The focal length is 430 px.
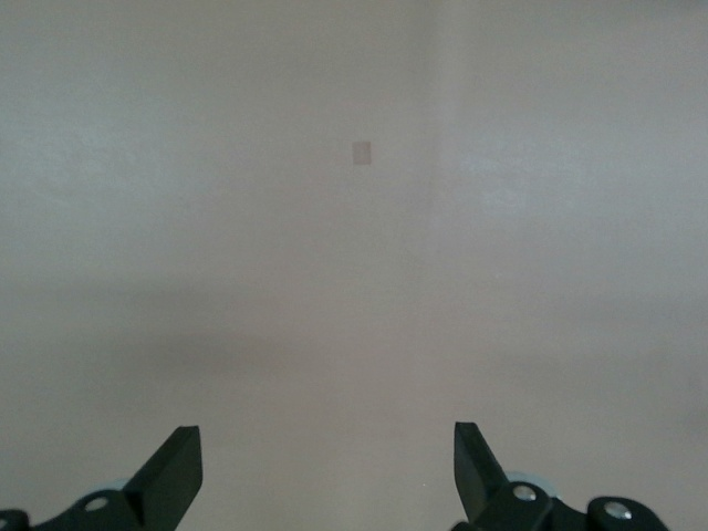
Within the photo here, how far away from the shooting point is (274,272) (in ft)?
1.86

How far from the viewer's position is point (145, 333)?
569mm

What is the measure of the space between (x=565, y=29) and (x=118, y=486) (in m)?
0.85

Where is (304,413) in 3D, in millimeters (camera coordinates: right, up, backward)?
(-73, -197, -592)

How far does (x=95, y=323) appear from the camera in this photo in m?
0.56

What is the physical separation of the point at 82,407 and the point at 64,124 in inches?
14.69

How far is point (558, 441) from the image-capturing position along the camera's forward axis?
0.61 m

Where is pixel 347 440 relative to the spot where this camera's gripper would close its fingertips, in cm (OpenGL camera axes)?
(-0.3, -17.7, -43.5)

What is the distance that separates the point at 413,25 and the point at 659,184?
0.39 meters

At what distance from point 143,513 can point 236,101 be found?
516 millimetres

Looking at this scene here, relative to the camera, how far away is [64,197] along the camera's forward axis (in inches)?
21.42

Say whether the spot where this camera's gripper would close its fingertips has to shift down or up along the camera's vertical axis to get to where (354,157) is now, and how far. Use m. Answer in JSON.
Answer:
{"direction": "up", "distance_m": 0.207}

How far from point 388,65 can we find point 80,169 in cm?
41.3

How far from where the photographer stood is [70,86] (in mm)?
528

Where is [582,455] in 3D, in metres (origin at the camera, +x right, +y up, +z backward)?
(0.326, -0.268, -0.615)

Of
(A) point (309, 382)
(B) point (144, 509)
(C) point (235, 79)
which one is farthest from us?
(A) point (309, 382)

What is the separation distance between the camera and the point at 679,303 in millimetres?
592

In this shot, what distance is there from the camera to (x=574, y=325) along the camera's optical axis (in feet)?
1.94

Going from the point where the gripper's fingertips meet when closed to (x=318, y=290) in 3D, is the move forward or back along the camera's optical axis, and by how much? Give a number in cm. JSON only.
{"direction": "forward", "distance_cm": 40.7}

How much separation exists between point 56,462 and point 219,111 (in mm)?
528

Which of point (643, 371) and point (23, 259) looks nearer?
point (23, 259)

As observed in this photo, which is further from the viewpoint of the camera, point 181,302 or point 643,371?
point 643,371

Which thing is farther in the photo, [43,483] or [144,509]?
[43,483]

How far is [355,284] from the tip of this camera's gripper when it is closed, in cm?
41.0

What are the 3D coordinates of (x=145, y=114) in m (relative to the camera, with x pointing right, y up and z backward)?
(-0.266, 0.196, -0.535)

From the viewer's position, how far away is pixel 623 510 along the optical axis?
0.09 m

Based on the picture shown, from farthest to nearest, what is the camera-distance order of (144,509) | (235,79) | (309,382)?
(309,382) → (235,79) → (144,509)
